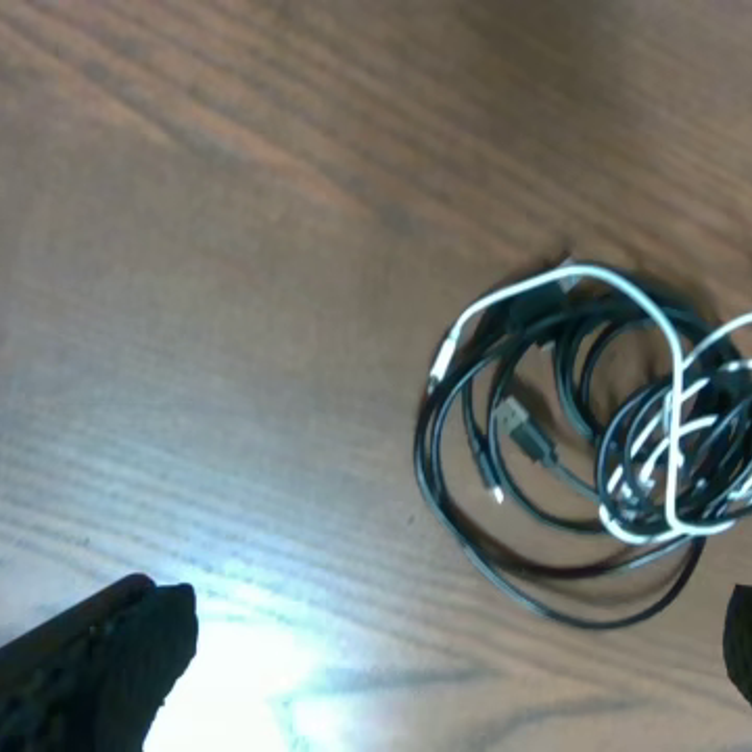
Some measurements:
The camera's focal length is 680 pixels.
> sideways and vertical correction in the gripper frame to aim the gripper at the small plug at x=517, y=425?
0.025 m to the right, 0.090 m down
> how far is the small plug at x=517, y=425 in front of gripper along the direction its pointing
0.208 m
